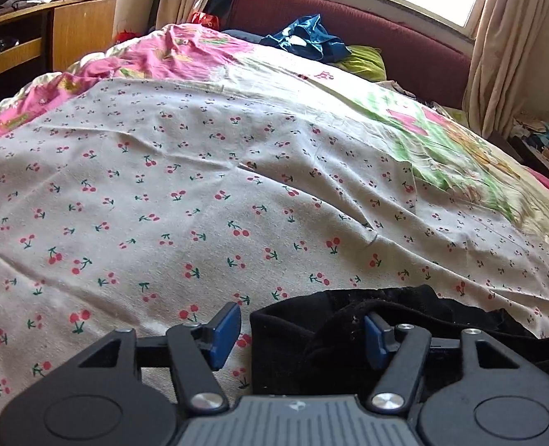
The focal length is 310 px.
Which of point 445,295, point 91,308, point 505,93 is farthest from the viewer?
point 505,93

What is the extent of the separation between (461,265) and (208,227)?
0.930 feet

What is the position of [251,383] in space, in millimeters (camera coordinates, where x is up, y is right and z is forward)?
(-96, -15, 169)

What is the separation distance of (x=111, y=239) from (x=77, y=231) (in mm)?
33

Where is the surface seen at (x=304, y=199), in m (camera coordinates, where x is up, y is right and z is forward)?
(0.023, 0.028, 0.292)

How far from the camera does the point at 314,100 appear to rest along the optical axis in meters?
0.560

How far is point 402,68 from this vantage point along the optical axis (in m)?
1.595

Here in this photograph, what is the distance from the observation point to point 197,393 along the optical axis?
0.062m

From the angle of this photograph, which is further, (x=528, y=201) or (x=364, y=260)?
(x=528, y=201)

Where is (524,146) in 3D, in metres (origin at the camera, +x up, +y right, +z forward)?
(0.430, 1.302, 1.196)

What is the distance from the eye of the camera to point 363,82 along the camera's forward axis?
89.2cm

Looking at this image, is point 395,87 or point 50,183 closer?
point 50,183

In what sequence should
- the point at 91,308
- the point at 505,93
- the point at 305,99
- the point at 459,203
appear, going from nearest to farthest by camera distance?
1. the point at 91,308
2. the point at 459,203
3. the point at 305,99
4. the point at 505,93

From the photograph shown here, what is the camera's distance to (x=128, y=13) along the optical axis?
1.493 m

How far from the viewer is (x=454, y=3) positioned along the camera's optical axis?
142.4 cm

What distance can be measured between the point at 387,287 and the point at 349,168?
0.556 feet

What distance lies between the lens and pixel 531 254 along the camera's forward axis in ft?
1.193

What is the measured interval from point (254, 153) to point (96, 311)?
23.4 centimetres

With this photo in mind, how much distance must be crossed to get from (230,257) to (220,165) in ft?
0.418

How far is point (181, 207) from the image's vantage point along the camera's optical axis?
25.7 centimetres

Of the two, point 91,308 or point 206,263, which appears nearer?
point 91,308

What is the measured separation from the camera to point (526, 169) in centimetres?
83.6

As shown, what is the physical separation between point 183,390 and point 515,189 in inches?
30.63
